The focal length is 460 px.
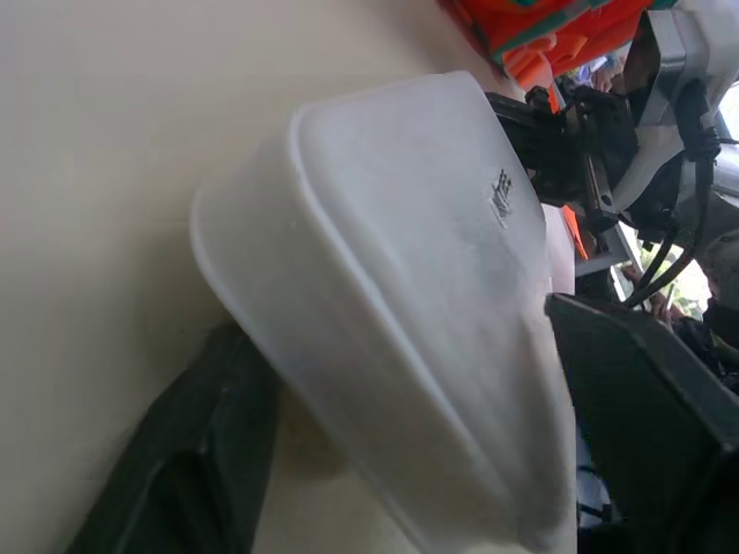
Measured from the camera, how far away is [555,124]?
23.9 centimetres

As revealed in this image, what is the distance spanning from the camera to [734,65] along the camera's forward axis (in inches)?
6.99

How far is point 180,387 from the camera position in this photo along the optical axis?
0.065 meters

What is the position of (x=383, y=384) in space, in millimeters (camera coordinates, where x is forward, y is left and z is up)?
(66, -2, -15)

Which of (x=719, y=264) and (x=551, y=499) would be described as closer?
(x=551, y=499)

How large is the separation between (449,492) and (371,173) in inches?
2.07

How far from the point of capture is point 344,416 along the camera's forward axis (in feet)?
0.232

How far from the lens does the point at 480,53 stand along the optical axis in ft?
1.203

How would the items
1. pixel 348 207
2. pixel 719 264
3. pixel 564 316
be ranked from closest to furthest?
1. pixel 348 207
2. pixel 564 316
3. pixel 719 264

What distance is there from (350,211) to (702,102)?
0.199 meters

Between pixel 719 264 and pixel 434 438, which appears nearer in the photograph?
pixel 434 438

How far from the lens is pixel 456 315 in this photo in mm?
75

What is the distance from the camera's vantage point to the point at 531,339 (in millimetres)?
101

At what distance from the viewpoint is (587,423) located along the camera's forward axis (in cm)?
8.0

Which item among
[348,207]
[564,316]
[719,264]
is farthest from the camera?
[719,264]

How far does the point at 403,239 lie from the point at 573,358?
1.67 inches

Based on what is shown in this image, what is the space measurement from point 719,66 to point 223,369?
0.219 meters

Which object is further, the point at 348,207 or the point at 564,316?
the point at 564,316

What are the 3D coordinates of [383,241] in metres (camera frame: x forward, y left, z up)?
(0.065, -0.002, 0.005)

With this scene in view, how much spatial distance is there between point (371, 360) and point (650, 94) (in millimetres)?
196

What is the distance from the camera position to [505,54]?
0.389m

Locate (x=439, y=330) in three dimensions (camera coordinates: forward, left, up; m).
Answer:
(0.067, -0.010, -0.008)
